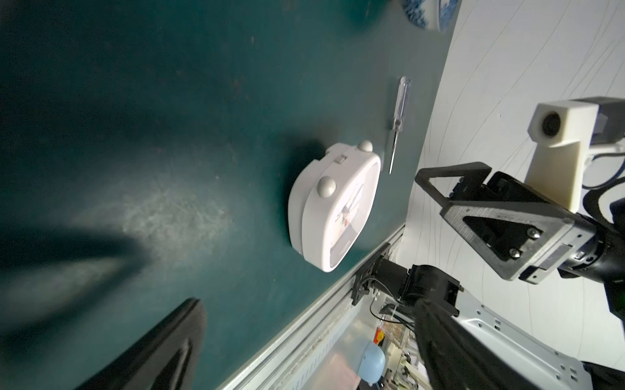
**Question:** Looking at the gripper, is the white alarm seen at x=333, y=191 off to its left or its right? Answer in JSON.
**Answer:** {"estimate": "right"}

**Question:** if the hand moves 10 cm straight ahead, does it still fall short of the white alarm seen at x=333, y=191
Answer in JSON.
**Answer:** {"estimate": false}

